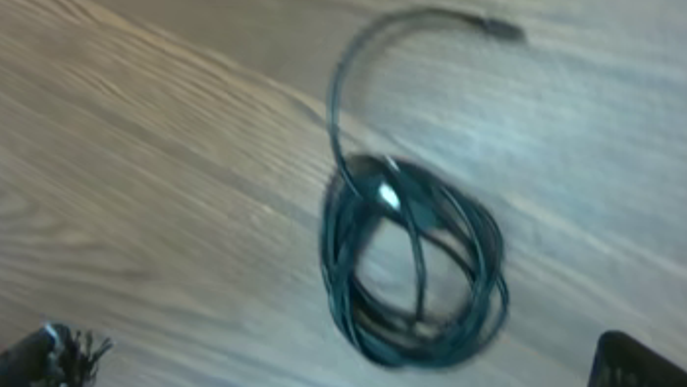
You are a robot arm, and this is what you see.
Query: What depth would a depth sensor at the camera report for the surface at <305, 215>?
A) 175.9 centimeters
B) 44.6 centimeters
C) 111.3 centimeters
D) 70.4 centimeters
Result: B
Query: Judge whether the surface at <246, 48> lies more than 20 centimeters away from the camera.
A) No
B) Yes
Result: B
Query: Give me the range from the camera to the surface at <474, 276>.
A) 41.7 centimeters
B) 87.0 centimeters
Result: A
Query: How far is the surface at <607, 183> from me, looking through this camera?
A) 40.3 centimeters
B) 19.9 centimeters
Result: A
